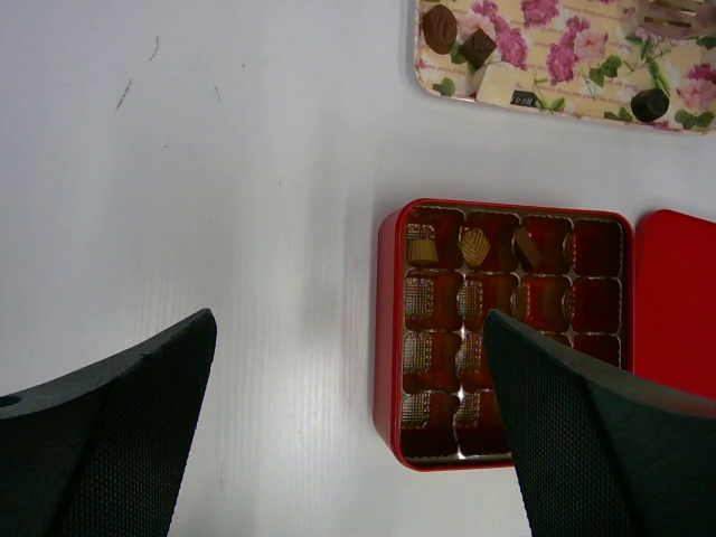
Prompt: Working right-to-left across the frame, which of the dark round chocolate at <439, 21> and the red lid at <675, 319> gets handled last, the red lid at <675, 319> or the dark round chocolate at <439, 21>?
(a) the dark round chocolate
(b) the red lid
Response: a

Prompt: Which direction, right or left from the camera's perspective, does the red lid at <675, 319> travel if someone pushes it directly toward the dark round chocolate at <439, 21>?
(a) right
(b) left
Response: b

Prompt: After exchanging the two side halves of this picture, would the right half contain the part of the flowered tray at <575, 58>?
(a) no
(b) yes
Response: a

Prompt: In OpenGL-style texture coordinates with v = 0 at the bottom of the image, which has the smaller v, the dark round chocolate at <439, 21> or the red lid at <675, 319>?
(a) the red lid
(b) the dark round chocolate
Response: a

